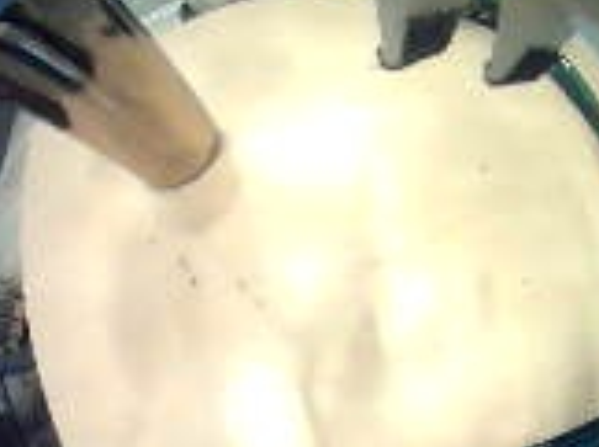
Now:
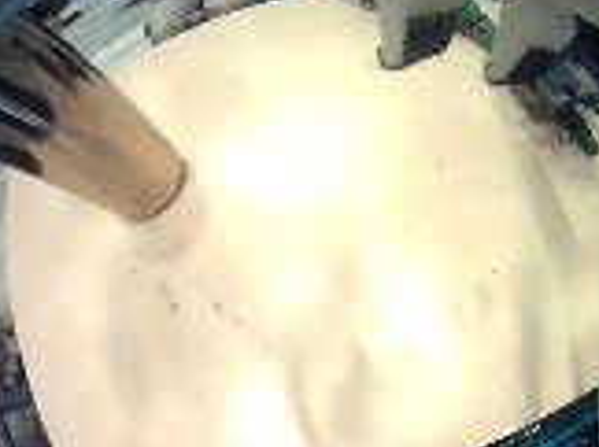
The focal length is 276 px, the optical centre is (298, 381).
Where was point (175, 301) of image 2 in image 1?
[195, 275]
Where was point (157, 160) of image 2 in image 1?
[191, 127]
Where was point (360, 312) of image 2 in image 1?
[388, 307]
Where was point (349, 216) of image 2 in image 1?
[387, 206]
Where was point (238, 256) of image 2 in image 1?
[267, 235]
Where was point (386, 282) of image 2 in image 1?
[418, 279]
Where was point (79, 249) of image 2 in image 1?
[99, 213]
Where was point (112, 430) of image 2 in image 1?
[116, 403]
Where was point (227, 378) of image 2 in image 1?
[242, 361]
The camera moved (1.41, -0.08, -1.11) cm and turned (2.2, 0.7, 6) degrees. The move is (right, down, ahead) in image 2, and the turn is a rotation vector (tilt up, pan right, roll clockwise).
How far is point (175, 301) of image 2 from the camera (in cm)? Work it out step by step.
Match in image 1: (195, 275)
Lens distortion: too large to triangulate
Depth ≈ 28.8 cm
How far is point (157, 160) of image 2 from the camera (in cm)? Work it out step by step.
Match in image 1: (191, 127)
Lens distortion: too large to triangulate
Depth ≈ 20.5 cm
